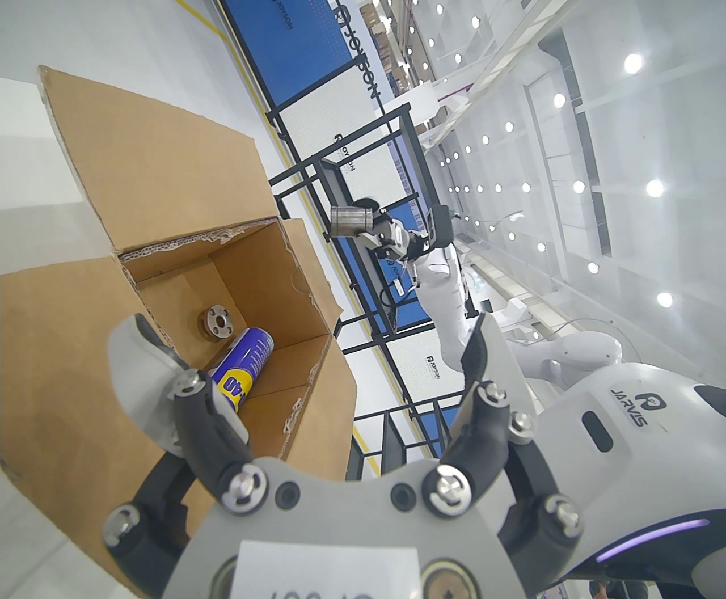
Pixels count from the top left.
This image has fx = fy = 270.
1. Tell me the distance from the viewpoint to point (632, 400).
The estimated depth of point (632, 400) from the camera is 345 millimetres.
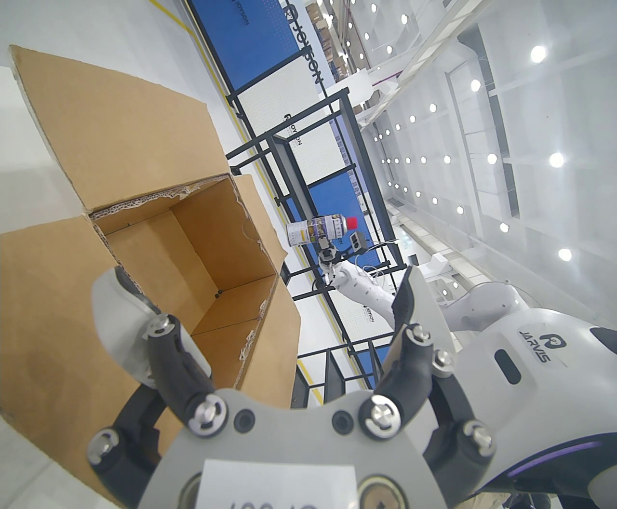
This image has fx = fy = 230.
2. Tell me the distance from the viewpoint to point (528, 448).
The estimated depth of point (528, 448) from the camera is 289 millimetres.
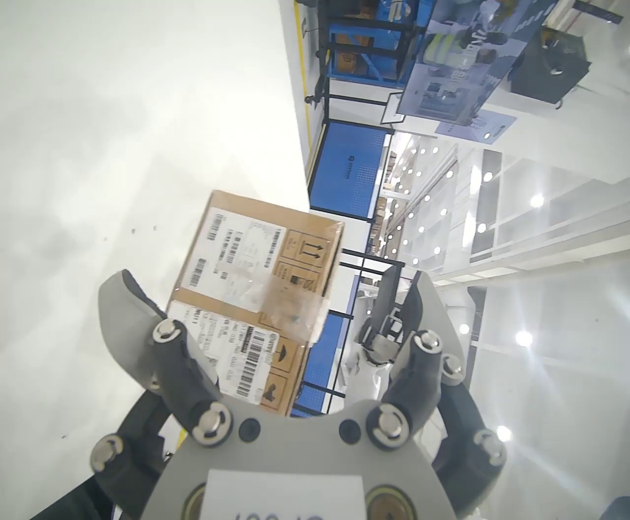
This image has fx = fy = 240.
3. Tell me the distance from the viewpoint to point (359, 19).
The estimated depth of point (359, 19) from the camera is 2072 millimetres.
